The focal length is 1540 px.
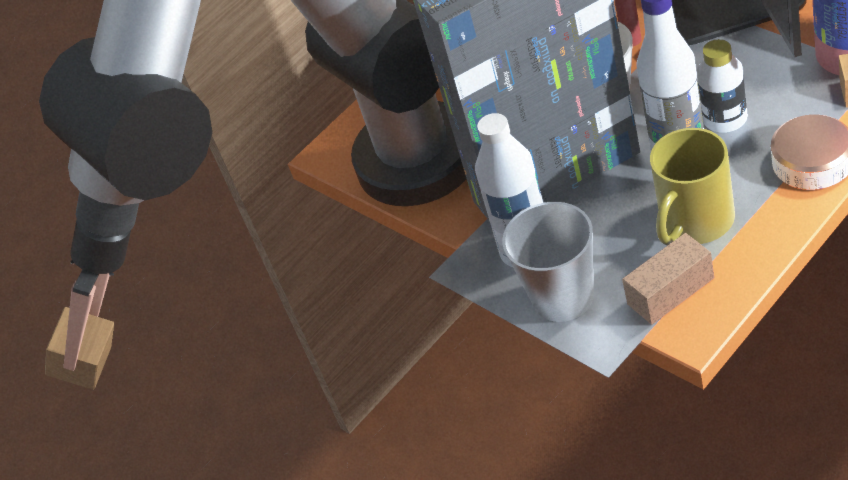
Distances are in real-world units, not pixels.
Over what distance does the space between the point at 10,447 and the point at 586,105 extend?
1323mm

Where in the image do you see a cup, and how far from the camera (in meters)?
(549,247), 1.596 meters

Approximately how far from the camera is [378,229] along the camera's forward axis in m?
2.240

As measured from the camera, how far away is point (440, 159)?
1.731m

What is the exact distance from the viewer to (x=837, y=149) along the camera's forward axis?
5.269 ft

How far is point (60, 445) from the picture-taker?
8.209 ft

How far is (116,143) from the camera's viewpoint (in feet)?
4.363

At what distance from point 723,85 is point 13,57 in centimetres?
198.4

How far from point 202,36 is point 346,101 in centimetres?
29.5

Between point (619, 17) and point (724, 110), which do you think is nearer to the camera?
point (724, 110)

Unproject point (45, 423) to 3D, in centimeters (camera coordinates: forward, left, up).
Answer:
(254.1, 62.3, -30.2)

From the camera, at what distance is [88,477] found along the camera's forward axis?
8.023 feet

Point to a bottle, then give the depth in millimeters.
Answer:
[666, 74], 1579 millimeters

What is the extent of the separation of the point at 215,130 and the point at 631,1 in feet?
1.748

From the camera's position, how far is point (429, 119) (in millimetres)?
1701

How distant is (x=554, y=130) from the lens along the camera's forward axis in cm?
163.0

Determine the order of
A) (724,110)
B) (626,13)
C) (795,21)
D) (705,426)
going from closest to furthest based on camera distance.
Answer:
(795,21)
(724,110)
(626,13)
(705,426)

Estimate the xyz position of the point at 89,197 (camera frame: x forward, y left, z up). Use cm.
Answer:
(143.0, 31.0, 3.9)

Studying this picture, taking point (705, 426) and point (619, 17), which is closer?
point (619, 17)
